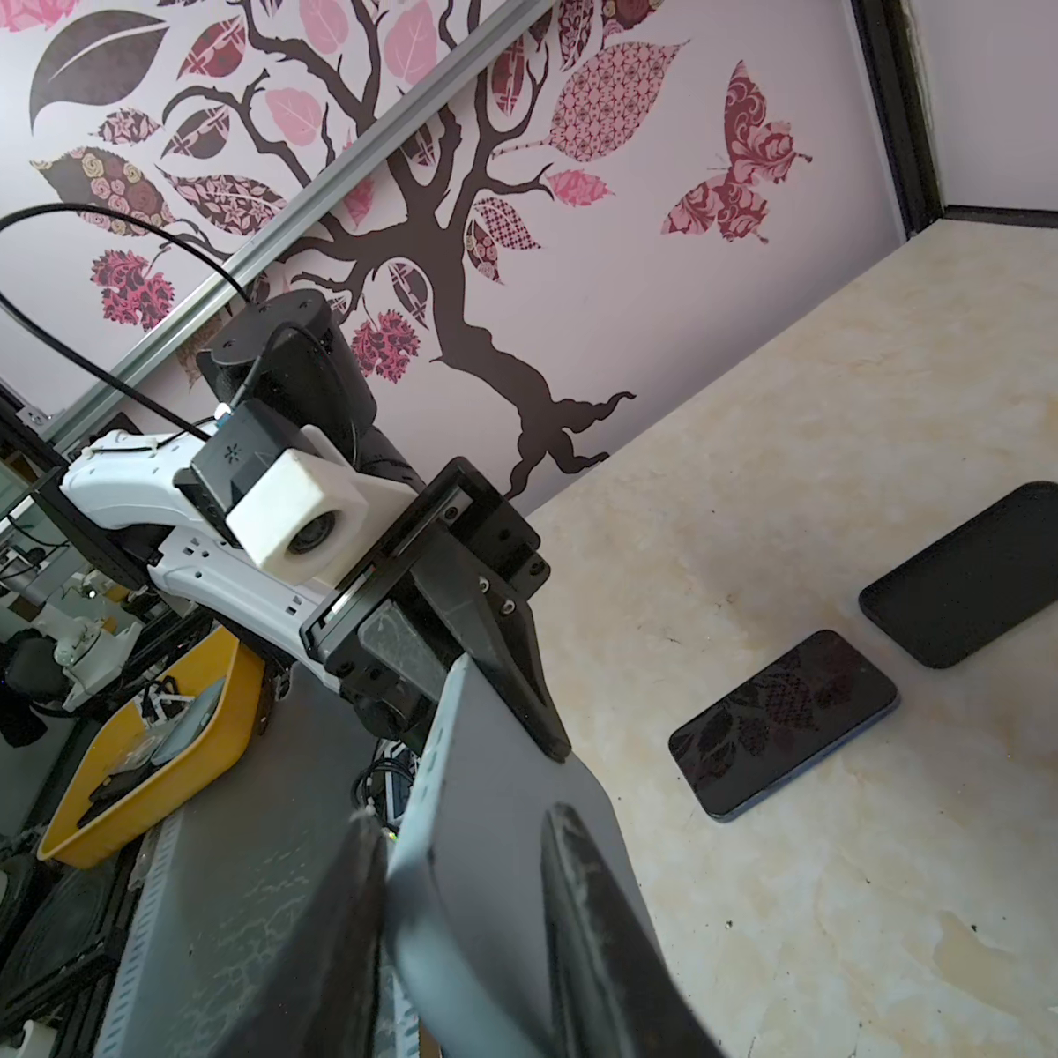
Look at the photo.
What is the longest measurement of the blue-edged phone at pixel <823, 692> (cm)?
Approx. 14.5 centimetres.
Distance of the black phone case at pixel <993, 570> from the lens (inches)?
Approx. 15.9 inches.
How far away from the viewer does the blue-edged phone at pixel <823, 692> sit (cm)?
Approx. 41.0 centimetres.
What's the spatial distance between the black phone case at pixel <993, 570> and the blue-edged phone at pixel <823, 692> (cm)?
Approx. 13.7 centimetres.
